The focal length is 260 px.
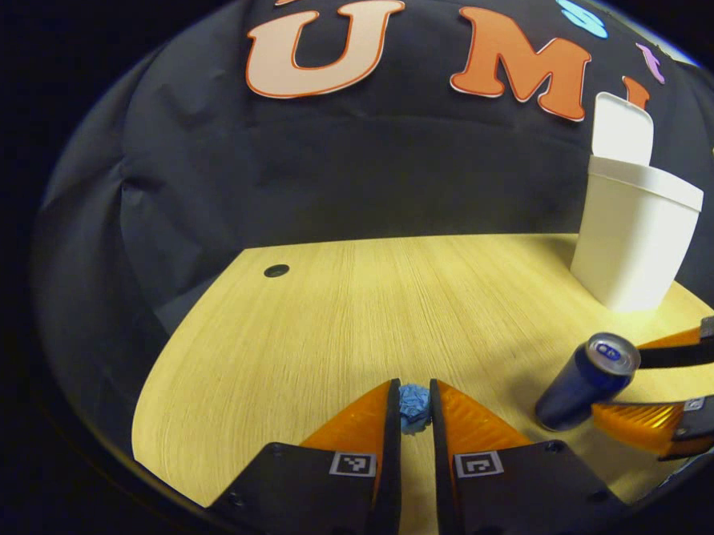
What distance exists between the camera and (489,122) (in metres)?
0.438

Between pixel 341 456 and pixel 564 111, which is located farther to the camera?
pixel 564 111

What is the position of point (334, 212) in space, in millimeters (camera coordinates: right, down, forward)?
(-54, -139, 567)

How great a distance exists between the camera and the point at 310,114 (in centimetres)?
44.0

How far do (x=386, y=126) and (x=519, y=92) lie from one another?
341 mm

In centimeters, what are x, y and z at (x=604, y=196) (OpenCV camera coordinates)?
(41.5, -15.0, 27.1)

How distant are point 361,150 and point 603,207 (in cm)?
49.9

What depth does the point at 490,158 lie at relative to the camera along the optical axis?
1.621ft

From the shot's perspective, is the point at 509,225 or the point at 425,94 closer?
the point at 425,94

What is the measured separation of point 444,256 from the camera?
49.4 centimetres

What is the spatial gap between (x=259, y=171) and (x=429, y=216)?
1.358ft

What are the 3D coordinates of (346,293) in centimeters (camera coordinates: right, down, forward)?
(-1.8, 4.7, 41.2)

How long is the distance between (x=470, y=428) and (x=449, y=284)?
0.350m

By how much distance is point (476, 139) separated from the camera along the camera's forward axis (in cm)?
46.9

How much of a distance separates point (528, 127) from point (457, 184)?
261 mm

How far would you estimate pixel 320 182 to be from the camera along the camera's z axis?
53.3 cm

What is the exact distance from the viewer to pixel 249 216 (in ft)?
1.841

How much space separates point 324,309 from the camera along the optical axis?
381 mm

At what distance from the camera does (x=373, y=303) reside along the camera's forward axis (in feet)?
1.255

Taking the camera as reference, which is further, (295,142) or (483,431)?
(295,142)

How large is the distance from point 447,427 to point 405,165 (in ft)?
1.800
